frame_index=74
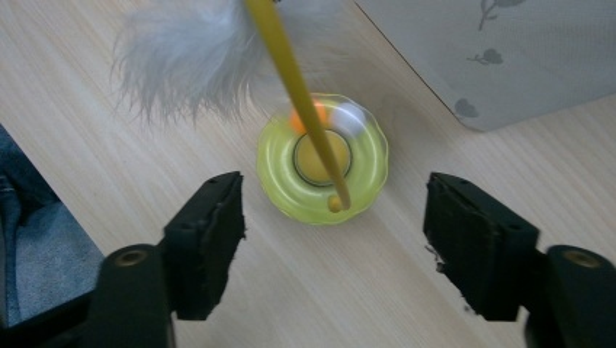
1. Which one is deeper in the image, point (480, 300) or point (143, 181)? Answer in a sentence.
The more distant is point (143, 181).
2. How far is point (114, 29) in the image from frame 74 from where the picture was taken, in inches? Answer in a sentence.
I'd say 10.2 in.
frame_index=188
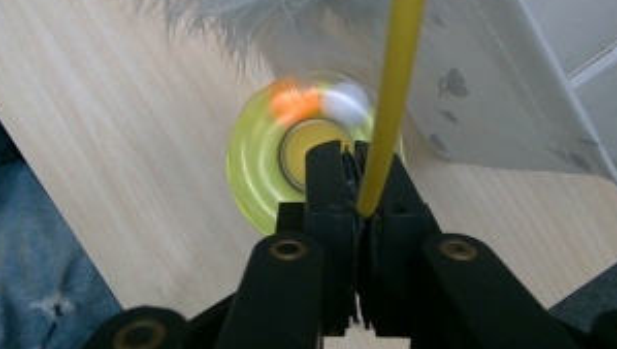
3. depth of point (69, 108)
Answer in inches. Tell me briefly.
Looks like 14.1 in.
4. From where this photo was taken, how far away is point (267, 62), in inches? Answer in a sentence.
Point (267, 62) sits about 14.3 in away.
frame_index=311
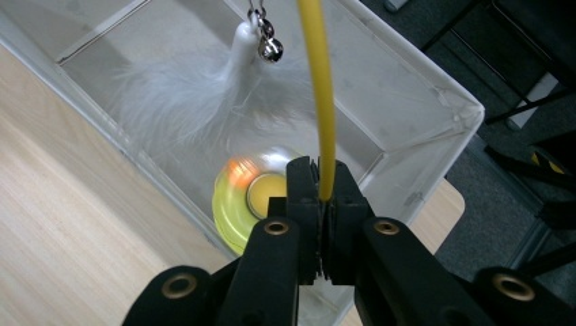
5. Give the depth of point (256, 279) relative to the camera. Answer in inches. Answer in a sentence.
I'd say 2.3 in.
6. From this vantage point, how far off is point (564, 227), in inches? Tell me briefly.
Somewhere near 45.6 in.
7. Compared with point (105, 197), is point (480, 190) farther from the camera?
yep
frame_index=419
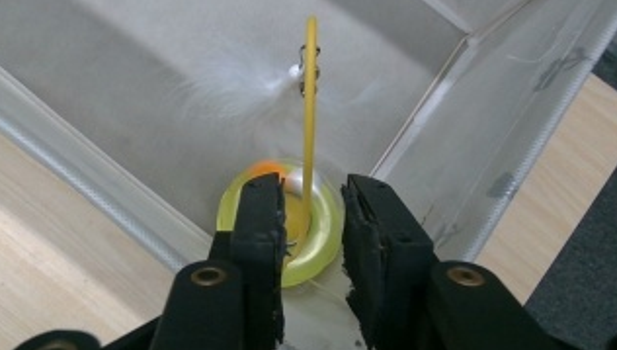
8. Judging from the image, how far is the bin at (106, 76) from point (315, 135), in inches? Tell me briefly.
~6.9 in
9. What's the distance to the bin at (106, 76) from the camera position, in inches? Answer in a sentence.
The camera is 13.1 in from the bin at (106, 76).
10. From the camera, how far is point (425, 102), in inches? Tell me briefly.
Around 14.1 in.
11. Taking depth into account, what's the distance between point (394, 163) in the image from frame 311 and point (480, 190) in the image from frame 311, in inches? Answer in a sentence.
That's roughly 39.1 in.
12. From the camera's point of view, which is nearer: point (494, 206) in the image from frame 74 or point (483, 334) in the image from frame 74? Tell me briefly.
point (494, 206) in the image from frame 74
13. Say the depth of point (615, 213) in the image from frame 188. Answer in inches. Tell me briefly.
Maybe 15.4 in.
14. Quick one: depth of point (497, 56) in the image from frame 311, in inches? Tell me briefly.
52.2 in, roughly.
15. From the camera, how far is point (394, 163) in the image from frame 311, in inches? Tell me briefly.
Looks like 16.7 in.
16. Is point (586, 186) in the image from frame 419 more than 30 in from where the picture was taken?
nope
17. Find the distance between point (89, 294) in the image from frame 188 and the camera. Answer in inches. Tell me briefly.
15.1 in, roughly.
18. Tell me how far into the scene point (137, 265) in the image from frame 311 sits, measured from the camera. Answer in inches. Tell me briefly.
Roughly 15.6 in from the viewpoint.
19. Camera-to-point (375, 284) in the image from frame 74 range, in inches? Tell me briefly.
9.7 in.
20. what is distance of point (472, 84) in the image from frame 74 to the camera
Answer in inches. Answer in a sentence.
I'd estimate 8.2 in.
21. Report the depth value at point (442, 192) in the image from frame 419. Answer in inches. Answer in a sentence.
I'd say 8.3 in.
